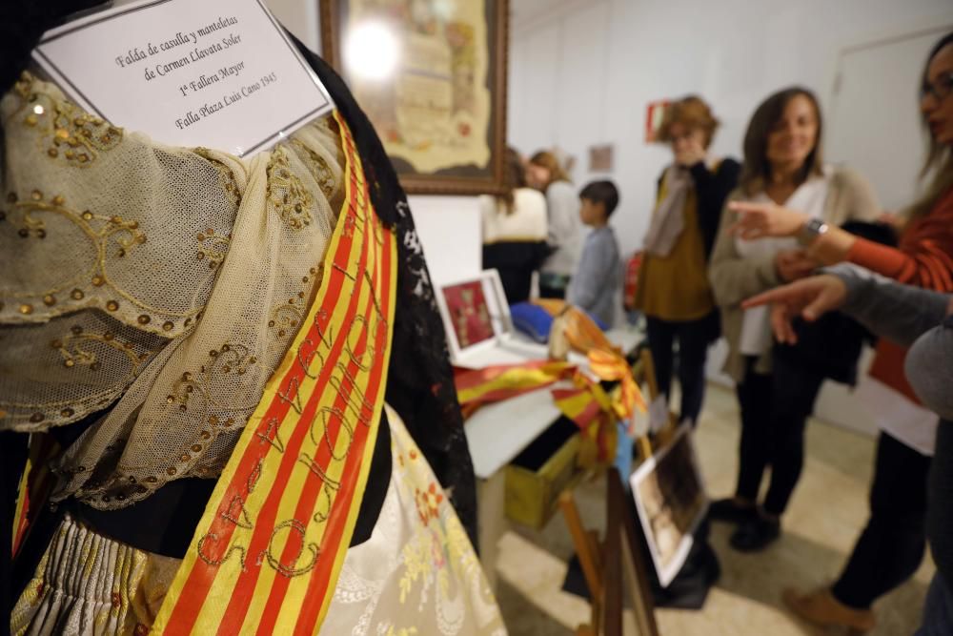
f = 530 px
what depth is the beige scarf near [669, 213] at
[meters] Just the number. 2.505
